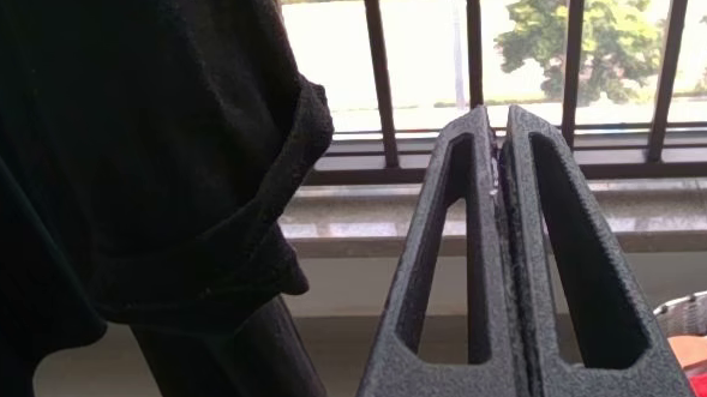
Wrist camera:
Pixel (383, 227) appears at a camera distance of 113.4 centimeters.
The estimated depth of pixel (671, 178) from the camera is 109.8 centimeters.
The 3D distance between pixel (327, 283) and pixel (639, 214) comes to 47.9 centimeters.
Relative to the camera, pixel (395, 149) sits at a depth of 112.3 centimeters.
A straight line from pixel (616, 90) to pixel (395, 149) would be 32.3 centimeters long.
From where the picture was taken, pixel (639, 214) is about 108.8 centimeters away.
